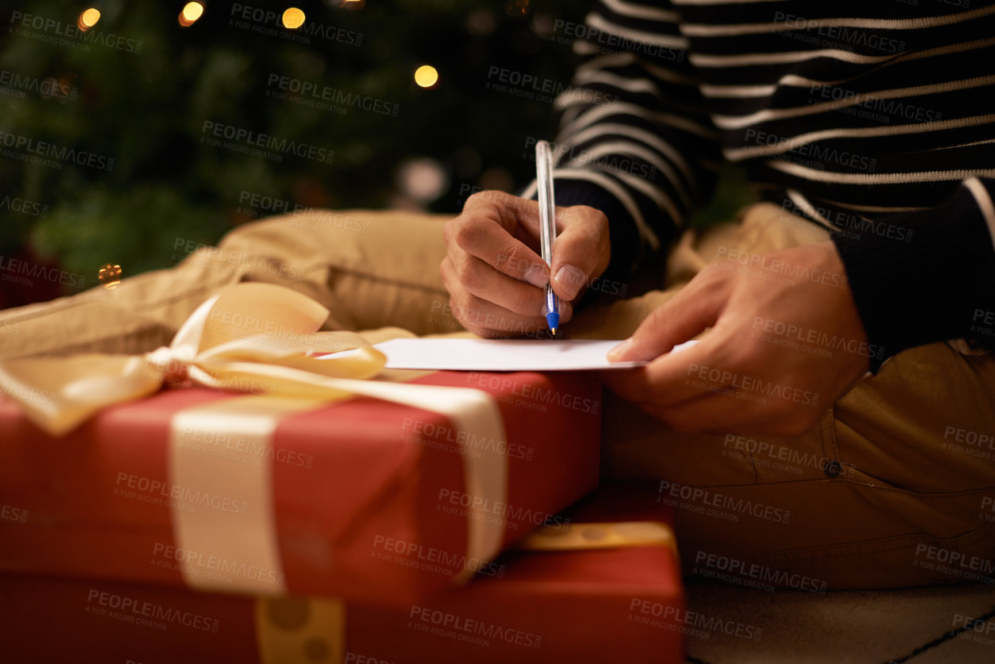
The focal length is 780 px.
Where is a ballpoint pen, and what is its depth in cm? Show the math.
Location: (547, 224)
Edges: (541, 141), (553, 333)
Apparent size = √((553 − 541)² + (333 − 141)²) = 192 px
Actual size ≈ 13.9 cm
Depth = focal length × actual size / apparent size = 780 × 13.9 / 192 = 56.5 cm
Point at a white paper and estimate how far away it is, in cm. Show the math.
Location: (502, 353)
Edges: (325, 356), (690, 345)
Apparent size = √((690 − 325)² + (356 − 345)²) = 365 px
Actual size ≈ 23.1 cm
Depth = focal length × actual size / apparent size = 780 × 23.1 / 365 = 49.4 cm
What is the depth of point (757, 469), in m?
0.521
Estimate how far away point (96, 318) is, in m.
0.570
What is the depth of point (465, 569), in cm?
38.9
